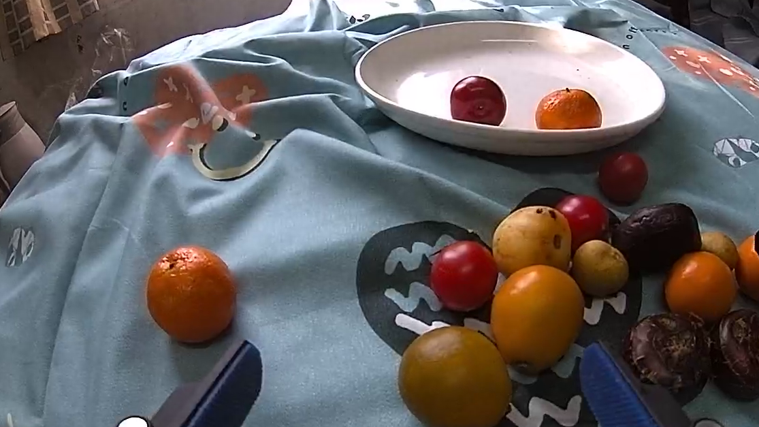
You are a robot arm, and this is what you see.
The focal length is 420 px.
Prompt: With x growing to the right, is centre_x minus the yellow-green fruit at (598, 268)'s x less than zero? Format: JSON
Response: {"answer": "yes"}

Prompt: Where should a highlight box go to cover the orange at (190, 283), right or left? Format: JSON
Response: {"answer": "left"}

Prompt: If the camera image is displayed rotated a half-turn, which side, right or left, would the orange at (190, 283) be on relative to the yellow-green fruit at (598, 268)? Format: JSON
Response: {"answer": "right"}

